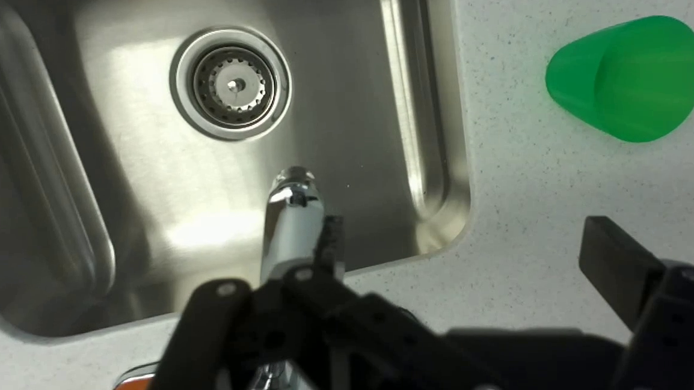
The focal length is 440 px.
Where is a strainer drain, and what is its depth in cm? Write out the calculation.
Pixel: (228, 72)
Edges: (174, 84), (288, 84)
Apparent span = 288 - 174 = 114 px
Physical span ≈ 11.6 cm
Distance from the camera = focal length × physical span / apparent span = 440 × 11.6 / 114 = 44.8 cm
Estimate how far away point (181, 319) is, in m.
0.098
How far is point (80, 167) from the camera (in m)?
0.439
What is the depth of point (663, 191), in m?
0.390
